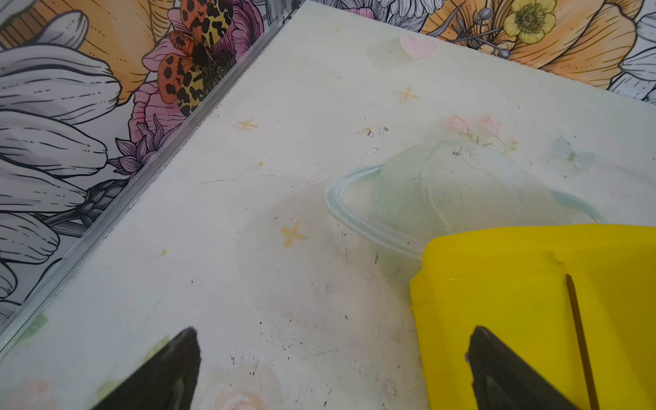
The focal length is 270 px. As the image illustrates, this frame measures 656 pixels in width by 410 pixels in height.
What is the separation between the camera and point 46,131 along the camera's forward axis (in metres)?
0.237

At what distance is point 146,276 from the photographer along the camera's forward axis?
0.790 ft

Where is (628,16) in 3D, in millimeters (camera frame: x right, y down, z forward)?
(351, -205, 298)

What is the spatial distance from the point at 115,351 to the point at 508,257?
28.8 centimetres

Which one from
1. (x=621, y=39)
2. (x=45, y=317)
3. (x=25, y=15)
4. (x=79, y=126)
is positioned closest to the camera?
(x=25, y=15)

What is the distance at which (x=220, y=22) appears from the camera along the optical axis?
0.364 metres

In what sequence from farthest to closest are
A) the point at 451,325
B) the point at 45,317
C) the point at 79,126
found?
the point at 79,126 → the point at 45,317 → the point at 451,325

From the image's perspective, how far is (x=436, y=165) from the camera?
0.290 meters

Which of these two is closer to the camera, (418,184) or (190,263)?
(190,263)

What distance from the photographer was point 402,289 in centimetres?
23.5

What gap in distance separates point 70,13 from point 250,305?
26.3 cm

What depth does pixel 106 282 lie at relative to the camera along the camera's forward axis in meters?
0.238

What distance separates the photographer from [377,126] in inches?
12.30

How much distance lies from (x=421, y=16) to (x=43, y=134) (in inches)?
18.28

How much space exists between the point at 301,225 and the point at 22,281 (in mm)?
263

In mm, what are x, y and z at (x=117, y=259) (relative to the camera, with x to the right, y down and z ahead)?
(-181, 44, 246)

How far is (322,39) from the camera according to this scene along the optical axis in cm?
38.1

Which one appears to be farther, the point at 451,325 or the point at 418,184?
the point at 418,184

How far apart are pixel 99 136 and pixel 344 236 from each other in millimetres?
260

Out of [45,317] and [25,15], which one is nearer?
[25,15]

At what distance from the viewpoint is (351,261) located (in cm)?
24.6

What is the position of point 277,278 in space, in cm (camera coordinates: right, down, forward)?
(-4.3, 5.8, 24.0)

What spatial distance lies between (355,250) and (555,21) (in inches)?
14.94
